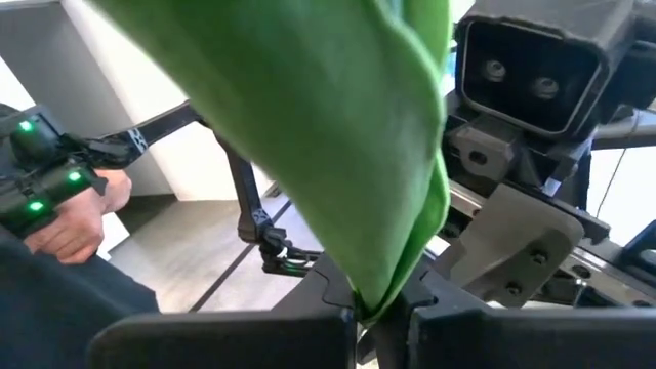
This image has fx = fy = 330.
Operator: For this image, determine the depth of point (215, 241). [feet] Roughly is fine.
Robot: I'd say 10 ft.
Operator: Can you tell how much farther the camera is from point (55, 65) than from point (585, 31) (feet)? Roughly is fine.
Robot: Approximately 10 ft.
Operator: Estimate the distance between the camera and point (222, 175). [feet] Roughly is fine.
Robot: Estimated at 11 ft.
Operator: I'm trying to figure out if point (610, 60) or point (46, 17) is closer to the camera. Which?
Robot: point (610, 60)
Operator: What depth does the camera see point (30, 26) at (feet)? Roughly is fine.
Robot: Depth: 10 ft.
Operator: How far is it from point (46, 17) over to point (215, 241) (feet)? Roughly is fine.
Robot: Just about 9 ft.
